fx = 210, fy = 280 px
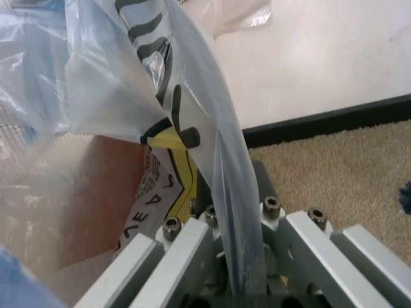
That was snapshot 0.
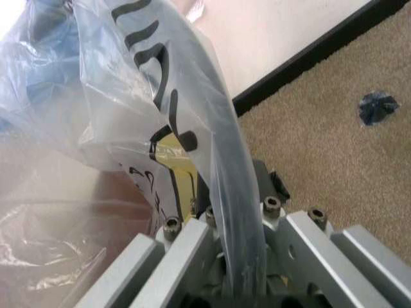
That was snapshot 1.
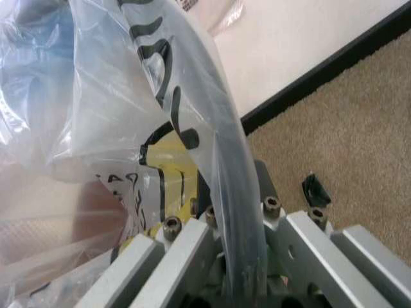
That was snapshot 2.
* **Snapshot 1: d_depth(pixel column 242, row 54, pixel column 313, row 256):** 371 mm
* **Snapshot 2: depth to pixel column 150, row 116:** 131 mm
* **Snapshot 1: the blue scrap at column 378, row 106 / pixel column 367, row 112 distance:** 19 mm
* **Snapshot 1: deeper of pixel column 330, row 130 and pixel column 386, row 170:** pixel column 330, row 130
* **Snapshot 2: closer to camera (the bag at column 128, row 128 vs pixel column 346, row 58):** the bag at column 128, row 128
